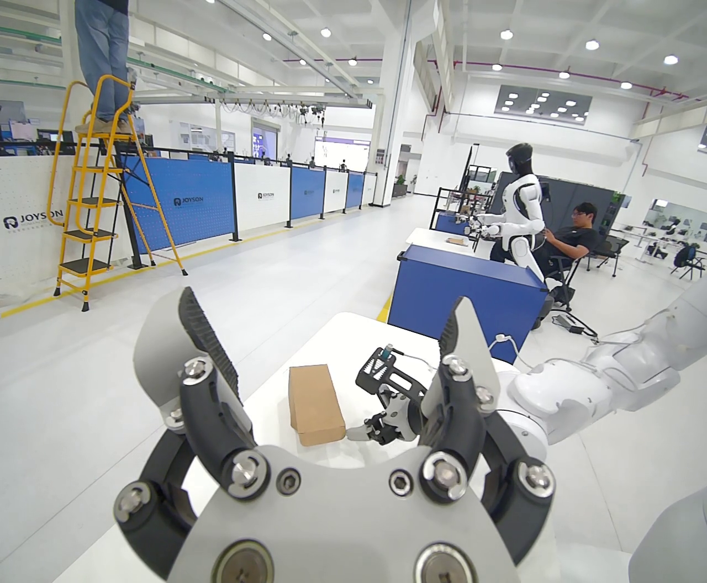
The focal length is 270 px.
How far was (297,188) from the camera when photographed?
15.983ft

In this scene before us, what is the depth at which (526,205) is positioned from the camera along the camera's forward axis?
80.06 inches

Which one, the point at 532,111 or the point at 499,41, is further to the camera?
the point at 532,111

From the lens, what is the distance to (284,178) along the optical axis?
4.458m

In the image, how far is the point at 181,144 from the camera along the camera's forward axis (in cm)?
580.4

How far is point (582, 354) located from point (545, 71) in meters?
7.100

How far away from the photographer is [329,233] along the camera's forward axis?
16.172 ft

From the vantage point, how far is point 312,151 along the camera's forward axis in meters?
6.653

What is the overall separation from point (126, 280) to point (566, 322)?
14.022 feet

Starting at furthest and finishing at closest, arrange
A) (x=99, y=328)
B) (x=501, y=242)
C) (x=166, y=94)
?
(x=166, y=94) > (x=501, y=242) > (x=99, y=328)

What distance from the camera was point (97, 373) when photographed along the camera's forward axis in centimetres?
139.2

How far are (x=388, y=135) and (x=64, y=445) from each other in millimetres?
6655

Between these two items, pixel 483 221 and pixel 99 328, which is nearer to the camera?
pixel 99 328

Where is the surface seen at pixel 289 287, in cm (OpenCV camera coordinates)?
(-55.3, -11.6, 266.9)

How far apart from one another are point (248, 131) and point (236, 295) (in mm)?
5663

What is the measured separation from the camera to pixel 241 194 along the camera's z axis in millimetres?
3711

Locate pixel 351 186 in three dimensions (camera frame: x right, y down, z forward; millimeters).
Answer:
(191, -2896, 6763)

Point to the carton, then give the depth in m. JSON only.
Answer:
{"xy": [315, 402], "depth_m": 0.476}
